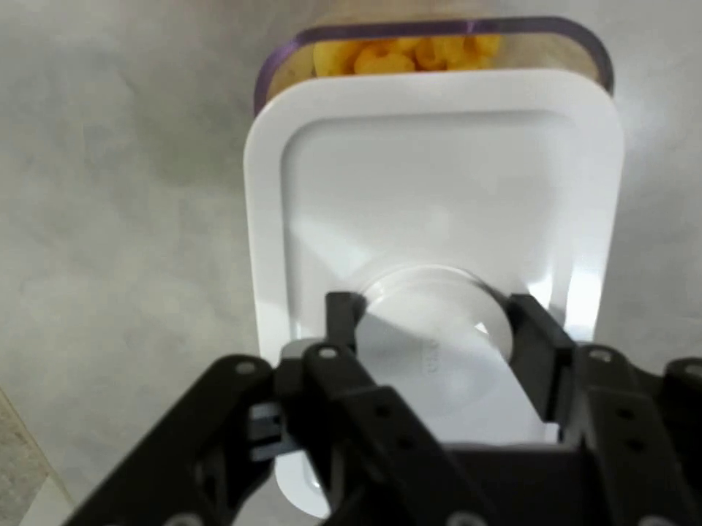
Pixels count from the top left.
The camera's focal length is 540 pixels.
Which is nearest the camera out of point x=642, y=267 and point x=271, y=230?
point x=271, y=230
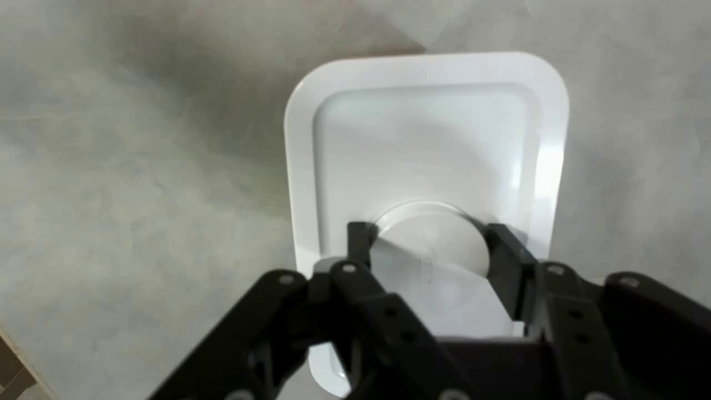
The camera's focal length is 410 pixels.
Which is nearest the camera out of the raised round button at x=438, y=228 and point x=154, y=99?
the raised round button at x=438, y=228
